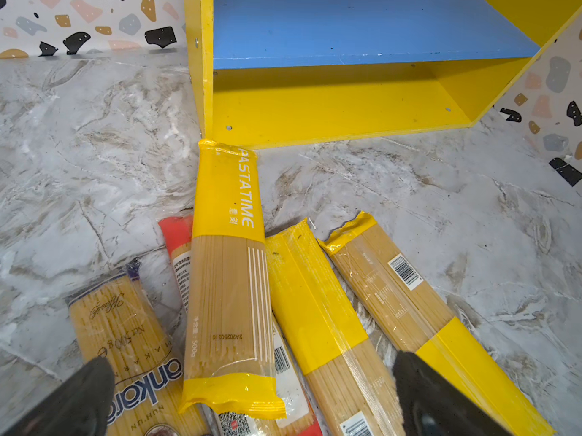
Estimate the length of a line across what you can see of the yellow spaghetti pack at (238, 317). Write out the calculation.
Actual size ≈ 28.9 cm
Edge pixels: (232, 411), (250, 151)
Size in the image = √((250 − 232)² + (411 − 151)²) = 261 px
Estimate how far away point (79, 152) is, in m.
0.403
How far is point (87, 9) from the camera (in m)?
0.490
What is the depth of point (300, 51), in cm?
33.7
